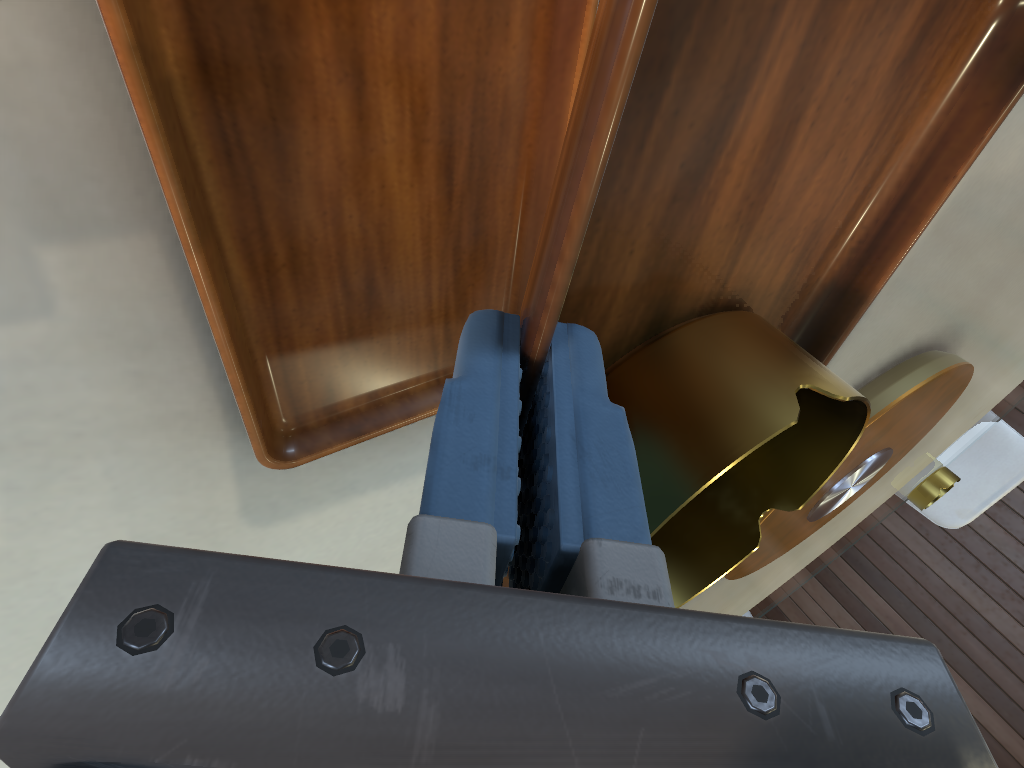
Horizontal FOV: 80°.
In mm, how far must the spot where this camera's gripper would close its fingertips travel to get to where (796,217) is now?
84

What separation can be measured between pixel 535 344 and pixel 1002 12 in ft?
0.439

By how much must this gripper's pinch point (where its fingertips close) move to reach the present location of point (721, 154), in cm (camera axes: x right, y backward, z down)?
(4.0, 1.2, -4.5)

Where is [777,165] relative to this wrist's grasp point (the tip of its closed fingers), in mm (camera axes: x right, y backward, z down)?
(57, 0, -48)

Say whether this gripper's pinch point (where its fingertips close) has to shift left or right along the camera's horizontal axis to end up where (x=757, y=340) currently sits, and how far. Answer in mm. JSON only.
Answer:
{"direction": "right", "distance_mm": 60}

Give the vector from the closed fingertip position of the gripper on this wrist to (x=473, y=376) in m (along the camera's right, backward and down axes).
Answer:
(-0.007, 0.030, -0.002)

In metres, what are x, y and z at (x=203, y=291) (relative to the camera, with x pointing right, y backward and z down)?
(-0.091, -0.180, -0.027)

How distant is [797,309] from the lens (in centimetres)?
18.9

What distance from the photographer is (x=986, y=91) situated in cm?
14.6

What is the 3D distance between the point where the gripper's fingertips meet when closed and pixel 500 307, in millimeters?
147

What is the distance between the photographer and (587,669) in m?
0.062

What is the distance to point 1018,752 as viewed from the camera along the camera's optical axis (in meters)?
2.918

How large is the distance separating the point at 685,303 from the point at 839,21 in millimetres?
63

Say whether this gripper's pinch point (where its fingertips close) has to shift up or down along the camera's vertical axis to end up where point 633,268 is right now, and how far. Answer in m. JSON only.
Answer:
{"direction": "up", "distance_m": 0.025}

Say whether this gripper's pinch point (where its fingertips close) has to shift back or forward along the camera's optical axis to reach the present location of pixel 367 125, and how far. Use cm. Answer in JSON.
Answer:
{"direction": "forward", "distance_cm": 5.3}

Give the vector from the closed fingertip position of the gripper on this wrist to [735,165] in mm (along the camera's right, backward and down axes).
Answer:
(45, 8, -45)

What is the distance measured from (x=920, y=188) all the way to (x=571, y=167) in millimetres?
126

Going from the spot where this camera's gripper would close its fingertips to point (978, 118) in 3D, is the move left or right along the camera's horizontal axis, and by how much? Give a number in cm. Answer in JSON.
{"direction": "right", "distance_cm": 11.4}

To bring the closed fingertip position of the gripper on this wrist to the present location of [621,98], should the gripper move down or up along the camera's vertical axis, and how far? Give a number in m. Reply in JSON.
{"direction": "up", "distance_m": 0.038}

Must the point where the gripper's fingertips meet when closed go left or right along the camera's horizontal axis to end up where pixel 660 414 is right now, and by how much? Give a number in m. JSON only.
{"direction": "right", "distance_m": 0.033}
